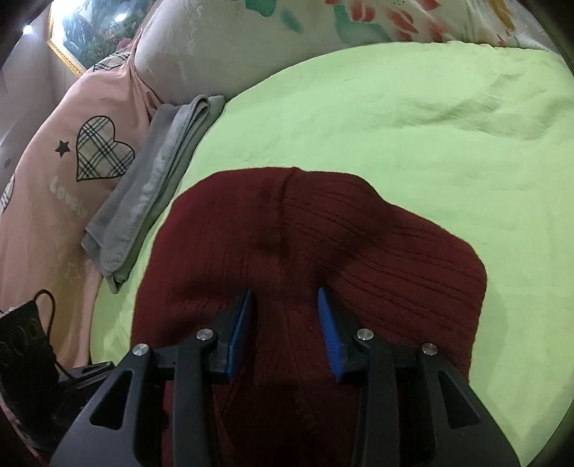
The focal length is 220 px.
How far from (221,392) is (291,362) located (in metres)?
0.038

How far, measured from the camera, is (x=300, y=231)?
0.120 meters

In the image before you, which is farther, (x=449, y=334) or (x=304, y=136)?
(x=304, y=136)

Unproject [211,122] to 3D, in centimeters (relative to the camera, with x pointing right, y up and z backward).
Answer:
(-16.3, 25.6, -42.7)

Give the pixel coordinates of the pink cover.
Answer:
[72,151]

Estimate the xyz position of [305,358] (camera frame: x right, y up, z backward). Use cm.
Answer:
(1.1, -5.8, -9.2)

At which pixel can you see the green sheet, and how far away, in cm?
[395, 115], 17.5 cm

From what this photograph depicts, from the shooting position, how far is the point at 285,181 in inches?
5.25

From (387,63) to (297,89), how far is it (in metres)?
0.148

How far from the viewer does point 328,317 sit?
88 mm

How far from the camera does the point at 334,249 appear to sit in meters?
0.114

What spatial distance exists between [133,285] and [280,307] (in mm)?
333

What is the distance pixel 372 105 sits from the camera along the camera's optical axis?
0.195 meters

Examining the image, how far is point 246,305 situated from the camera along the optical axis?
9.8 centimetres

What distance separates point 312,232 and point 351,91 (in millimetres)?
219

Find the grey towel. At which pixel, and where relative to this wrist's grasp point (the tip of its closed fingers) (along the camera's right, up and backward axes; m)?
(154, 172), offset (-0.274, 0.171, -0.265)

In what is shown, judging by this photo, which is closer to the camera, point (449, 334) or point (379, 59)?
point (449, 334)

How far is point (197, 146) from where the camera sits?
0.426 m

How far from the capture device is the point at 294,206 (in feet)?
0.409

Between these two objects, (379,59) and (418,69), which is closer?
(418,69)
